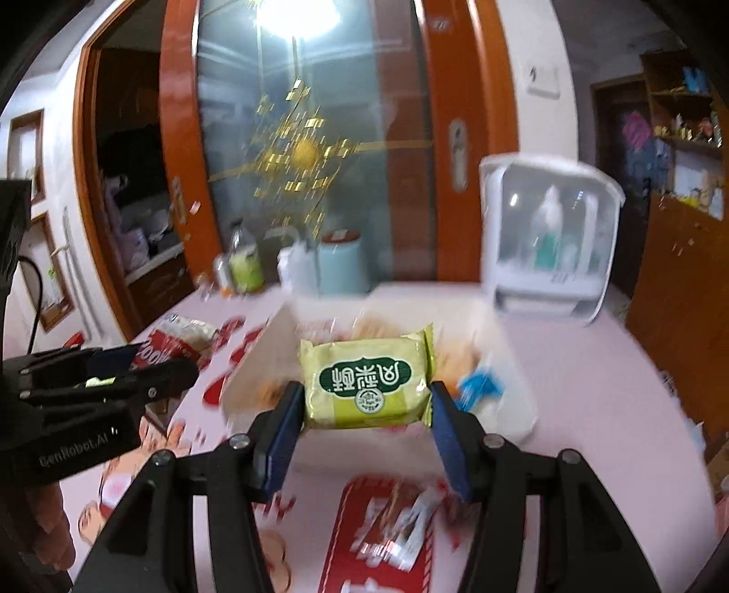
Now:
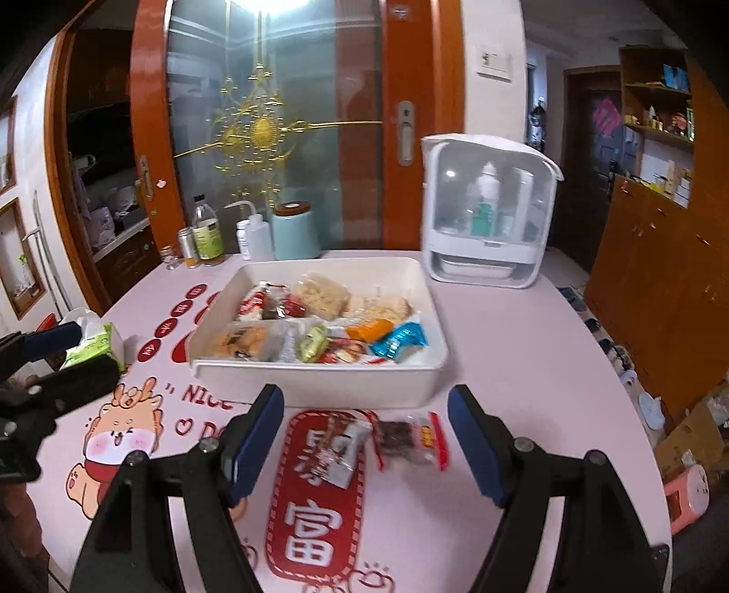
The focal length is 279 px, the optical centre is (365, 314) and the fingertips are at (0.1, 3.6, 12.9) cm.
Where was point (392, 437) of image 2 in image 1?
[466, 513]
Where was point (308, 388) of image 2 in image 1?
[367, 447]
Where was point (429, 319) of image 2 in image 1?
[505, 366]
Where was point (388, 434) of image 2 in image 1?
[463, 508]
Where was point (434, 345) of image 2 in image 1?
[514, 398]
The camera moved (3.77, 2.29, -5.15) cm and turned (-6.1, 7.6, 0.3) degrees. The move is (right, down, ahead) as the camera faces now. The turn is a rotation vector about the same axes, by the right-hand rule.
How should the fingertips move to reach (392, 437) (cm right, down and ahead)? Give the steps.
Match in image 1: (466, 513)
Lens distortion: too large to triangulate
Depth by eye ≈ 27.8 cm
Right of the camera ≈ 2.9 cm
Down from the camera ≈ 13.2 cm
Offset = (right, down, depth) − fingertips = (2.9, 13.2, 27.8) − (0.1, 3.6, 12.9) = (2.8, 9.6, 14.9) cm
Between the fingers? no
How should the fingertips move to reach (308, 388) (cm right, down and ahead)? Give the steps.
Match in image 1: (367, 447)
Lens distortion: too large to triangulate
Depth by eye ≈ 29.7 cm
Right of the camera ≈ -6.3 cm
Down from the camera ≈ 8.3 cm
Offset = (right, down, depth) − fingertips = (-6.3, 8.3, 29.7) − (0.1, 3.6, 12.9) = (-6.4, 4.7, 16.8) cm
Between the fingers? no
